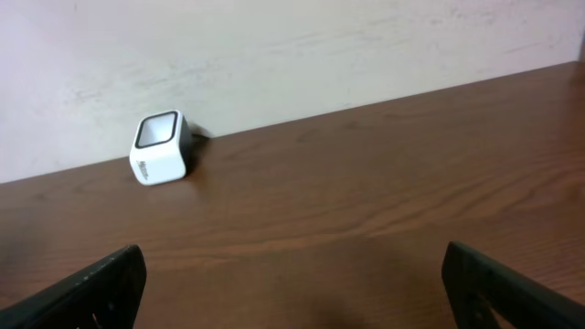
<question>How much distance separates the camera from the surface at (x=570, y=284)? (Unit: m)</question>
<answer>About 0.222 metres</answer>
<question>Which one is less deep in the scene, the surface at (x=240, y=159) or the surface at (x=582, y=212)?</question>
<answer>The surface at (x=582, y=212)</answer>
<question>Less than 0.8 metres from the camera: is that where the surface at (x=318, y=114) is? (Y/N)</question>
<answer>Y</answer>
